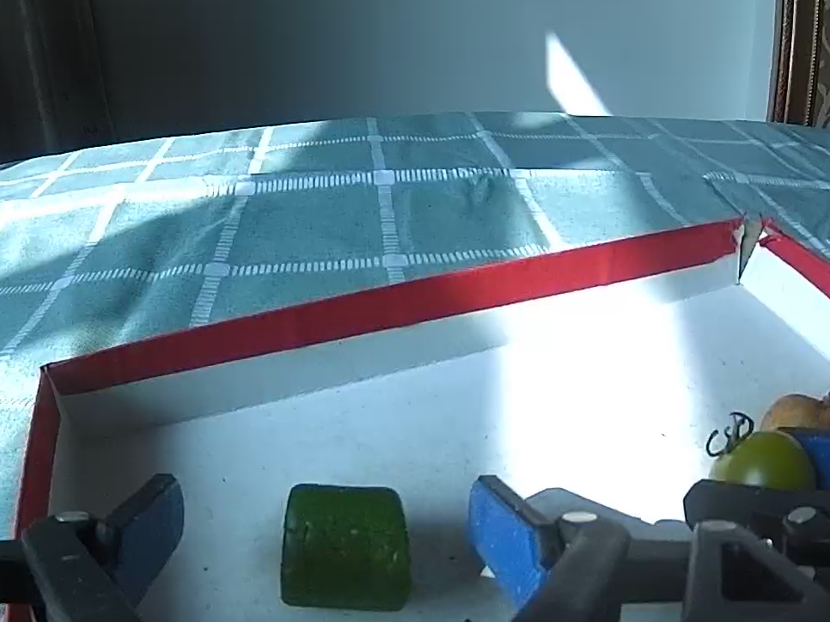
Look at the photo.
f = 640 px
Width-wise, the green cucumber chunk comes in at 30 millimetres.
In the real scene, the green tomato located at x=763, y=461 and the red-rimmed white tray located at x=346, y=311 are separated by 149 millimetres, point to point.
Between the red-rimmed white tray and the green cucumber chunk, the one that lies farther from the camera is the red-rimmed white tray.
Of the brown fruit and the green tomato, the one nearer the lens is the green tomato.
